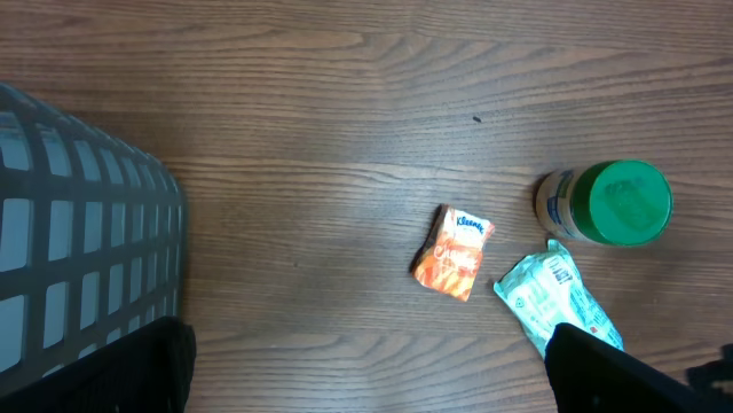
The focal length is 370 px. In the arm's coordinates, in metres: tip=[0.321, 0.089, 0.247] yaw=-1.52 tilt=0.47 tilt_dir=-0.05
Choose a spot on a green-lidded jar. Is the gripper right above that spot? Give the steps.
Green-lidded jar: pixel (604, 202)
Where the gripper would land: (352, 246)
Offset right in the picture: about 0.186 m
Offset up in the picture: about 0.042 m
Picture right, in the arm's axes = (cos(yaw), sin(yaw)) = (cos(-1.52), sin(-1.52)) = (0.051, -0.999)
Picture up, in the arm's axes = (-sin(yaw), cos(yaw)) = (0.999, 0.051)
Move = offset right * picture right + offset up * picture up = 0.186 * (0.051, -0.999) + 0.042 * (0.999, 0.051) = (0.051, -0.184) m
Goal = tip + move = (0.321, 0.089) + (0.051, -0.184) = (0.372, -0.095) m
Distance to move = sqrt(0.051^2 + (-0.184)^2) = 0.191 m
Lined up (within 0.02 m)? 0.191 >= 0.02, so no
